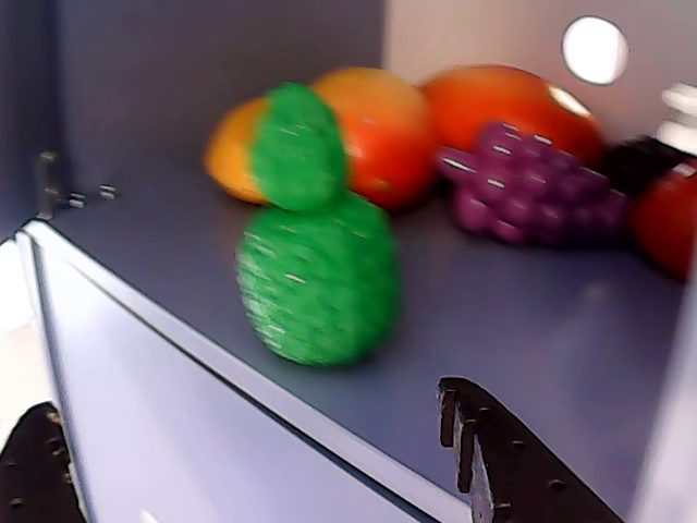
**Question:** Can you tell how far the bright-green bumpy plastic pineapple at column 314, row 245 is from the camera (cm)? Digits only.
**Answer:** 17.9

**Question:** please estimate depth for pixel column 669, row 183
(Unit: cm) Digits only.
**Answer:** 28.6

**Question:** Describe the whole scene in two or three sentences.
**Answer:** Colourful toy fruits sit on a grey-blue surface with walls behind it. A green bumpy pineapple shape stands in front, with orange and red fruits and purple grapes further back. Dark gripper parts show at the bottom of the view, and the picture is a little blurry.

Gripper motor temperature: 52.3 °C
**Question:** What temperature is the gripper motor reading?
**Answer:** 52.3 °C

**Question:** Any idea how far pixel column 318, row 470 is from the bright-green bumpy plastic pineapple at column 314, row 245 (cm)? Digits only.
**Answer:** 6.7

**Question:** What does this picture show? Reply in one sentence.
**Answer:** A robot's gripper is near a grey surface holding several plastic toy fruits, including a green pineapple-shaped one and a purple bunch of grapes.

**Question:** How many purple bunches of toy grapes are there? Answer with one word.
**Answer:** One

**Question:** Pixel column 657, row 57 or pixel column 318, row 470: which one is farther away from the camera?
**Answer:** pixel column 657, row 57

